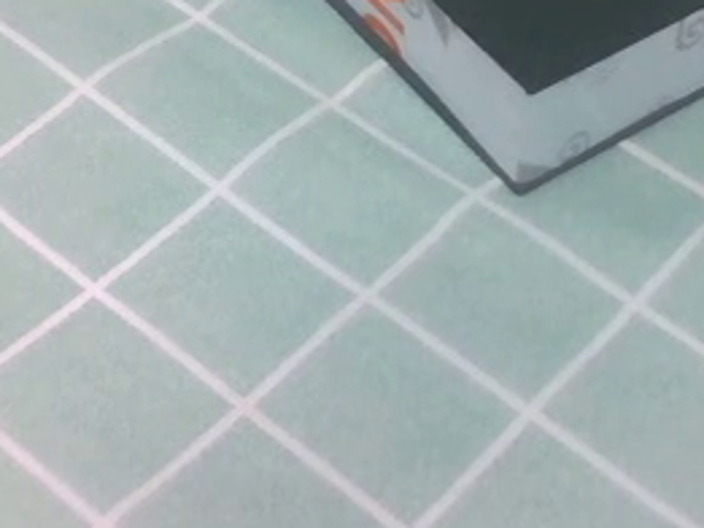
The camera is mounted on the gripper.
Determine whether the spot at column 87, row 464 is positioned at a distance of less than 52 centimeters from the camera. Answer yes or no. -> yes
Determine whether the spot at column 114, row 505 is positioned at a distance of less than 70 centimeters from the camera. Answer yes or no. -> yes
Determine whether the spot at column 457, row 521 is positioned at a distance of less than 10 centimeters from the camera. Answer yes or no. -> no
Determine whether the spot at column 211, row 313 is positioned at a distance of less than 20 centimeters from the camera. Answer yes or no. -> no
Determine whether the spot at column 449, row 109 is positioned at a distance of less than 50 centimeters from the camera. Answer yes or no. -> yes
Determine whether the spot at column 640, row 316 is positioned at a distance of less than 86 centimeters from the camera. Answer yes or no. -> yes
